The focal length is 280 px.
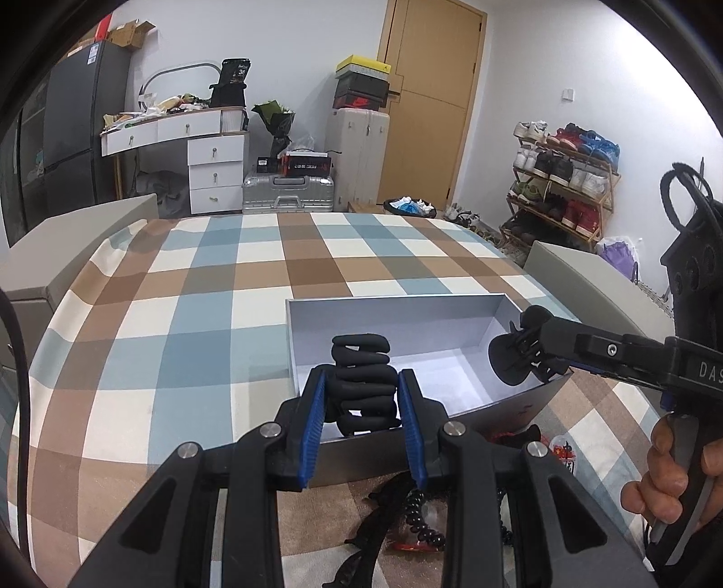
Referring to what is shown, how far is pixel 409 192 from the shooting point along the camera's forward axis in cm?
215.2

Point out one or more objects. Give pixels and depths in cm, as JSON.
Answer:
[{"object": "checked tablecloth", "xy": [180, 316], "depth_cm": 22.9}, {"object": "gray box", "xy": [393, 311], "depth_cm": 19.8}, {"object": "ridged clip", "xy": [363, 385], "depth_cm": 11.1}]

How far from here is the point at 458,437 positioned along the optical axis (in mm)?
73

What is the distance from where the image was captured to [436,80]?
158.7cm

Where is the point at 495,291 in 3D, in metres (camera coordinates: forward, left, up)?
(0.359, -0.187, 0.025)

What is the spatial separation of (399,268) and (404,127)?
1996mm

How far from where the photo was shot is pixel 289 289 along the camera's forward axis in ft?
0.957

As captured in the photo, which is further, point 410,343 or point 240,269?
point 240,269

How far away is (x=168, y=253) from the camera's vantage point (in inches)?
12.70

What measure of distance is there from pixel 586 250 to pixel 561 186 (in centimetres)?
35.8

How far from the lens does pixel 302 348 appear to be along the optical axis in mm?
193

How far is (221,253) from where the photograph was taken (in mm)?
339

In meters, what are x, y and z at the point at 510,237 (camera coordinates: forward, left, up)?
(1.494, -0.914, 0.442)

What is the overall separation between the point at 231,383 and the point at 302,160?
130.8cm

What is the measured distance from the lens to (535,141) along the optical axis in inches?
44.49

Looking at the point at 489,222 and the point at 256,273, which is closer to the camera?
the point at 256,273

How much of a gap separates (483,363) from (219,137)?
1608mm

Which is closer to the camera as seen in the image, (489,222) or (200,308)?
(200,308)
